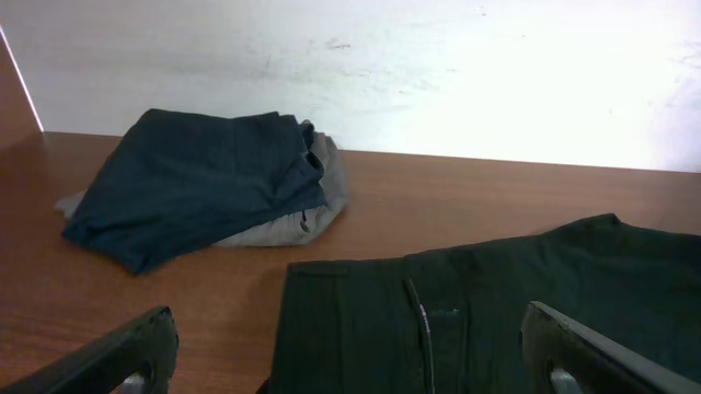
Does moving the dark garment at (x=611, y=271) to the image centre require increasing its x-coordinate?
no
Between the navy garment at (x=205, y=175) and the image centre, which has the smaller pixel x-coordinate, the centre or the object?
the object
